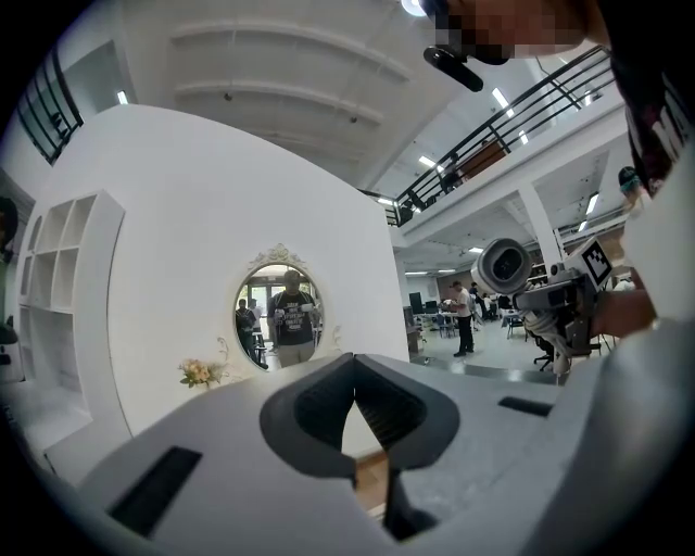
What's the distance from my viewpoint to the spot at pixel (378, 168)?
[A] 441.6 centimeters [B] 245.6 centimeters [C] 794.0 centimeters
A
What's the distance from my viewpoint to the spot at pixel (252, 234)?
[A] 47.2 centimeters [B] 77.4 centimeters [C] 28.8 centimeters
B
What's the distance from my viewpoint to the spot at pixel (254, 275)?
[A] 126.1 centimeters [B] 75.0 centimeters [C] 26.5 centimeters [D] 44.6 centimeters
B
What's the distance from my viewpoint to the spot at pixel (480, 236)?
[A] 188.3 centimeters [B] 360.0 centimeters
B
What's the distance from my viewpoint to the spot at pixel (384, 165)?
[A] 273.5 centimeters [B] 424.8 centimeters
B
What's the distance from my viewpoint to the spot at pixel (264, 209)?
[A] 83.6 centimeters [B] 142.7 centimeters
A
